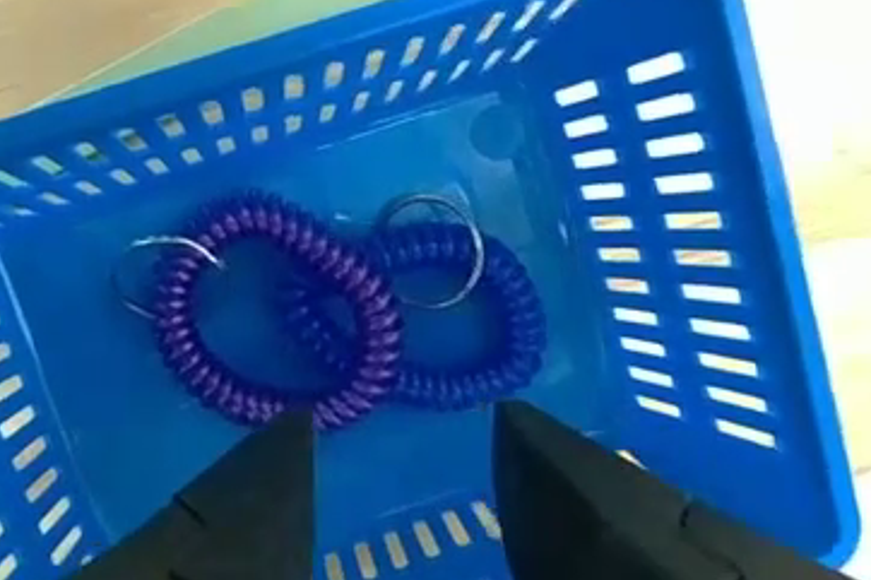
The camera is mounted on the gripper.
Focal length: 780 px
The blue basket seen at (691, 215): how far in front of the fingers, along the direction the hand points?
=> 0.038m from the fingertips.
What vertical jog, in the end effector's frame, puts the fingertips in line with the blue basket seen at (691, 215)?
=> 0.021m up in the tool frame.
The gripper must shift which way to line up with the blue basket seen at (691, 215), left or right?
=> The blue basket seen at (691, 215)? right.
